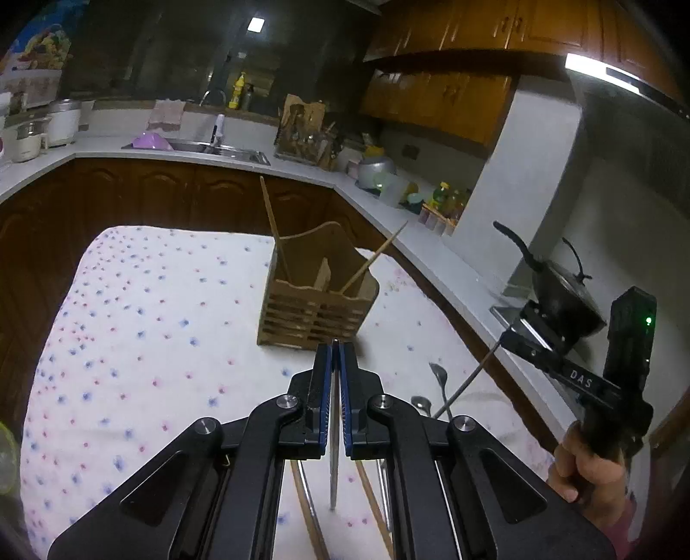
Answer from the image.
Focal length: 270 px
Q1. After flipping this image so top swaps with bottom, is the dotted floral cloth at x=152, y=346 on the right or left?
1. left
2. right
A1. 1

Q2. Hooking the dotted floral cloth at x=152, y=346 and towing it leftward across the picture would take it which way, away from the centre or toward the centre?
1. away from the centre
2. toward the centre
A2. 1

